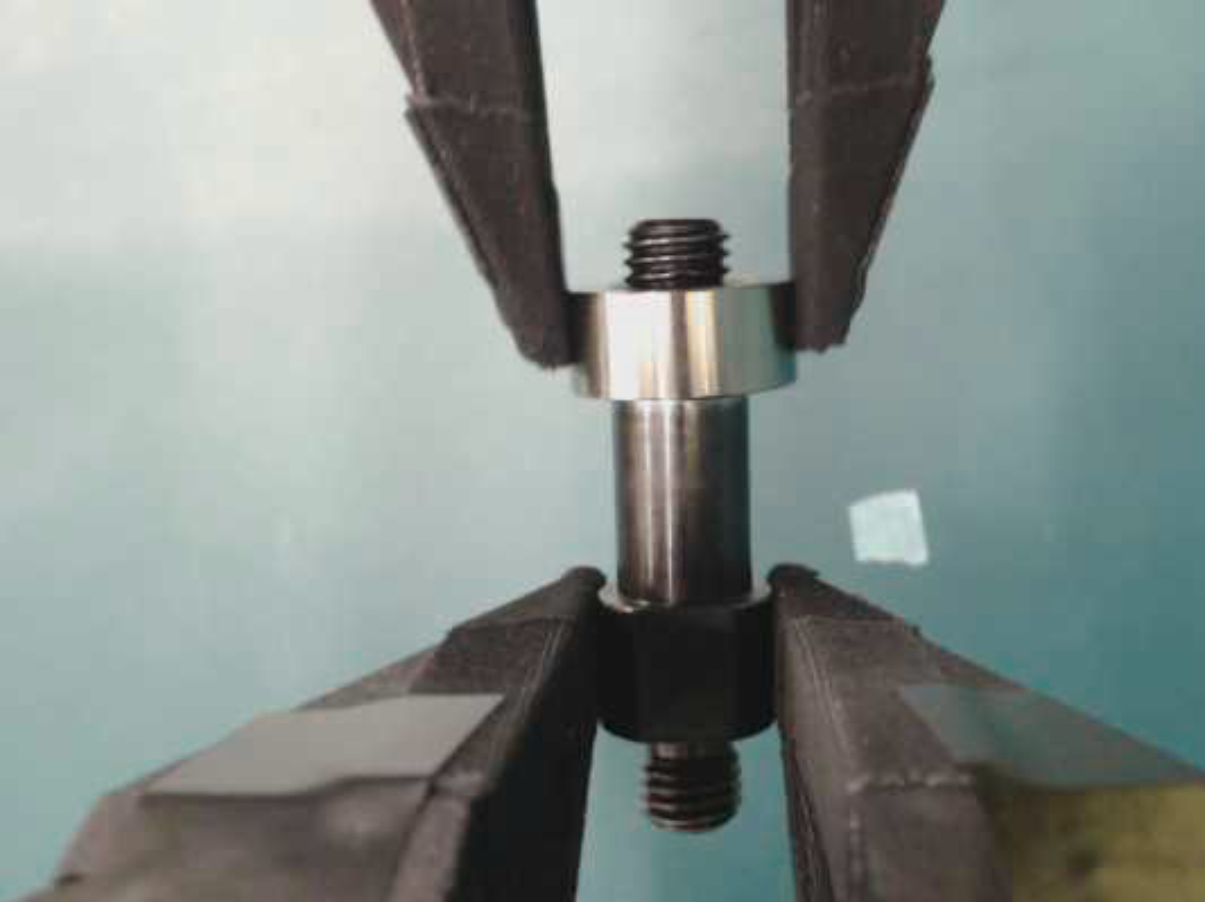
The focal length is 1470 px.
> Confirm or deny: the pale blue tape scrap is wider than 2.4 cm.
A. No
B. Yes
A
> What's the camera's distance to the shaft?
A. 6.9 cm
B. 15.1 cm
B
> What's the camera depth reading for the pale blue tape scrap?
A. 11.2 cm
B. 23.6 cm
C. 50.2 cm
B
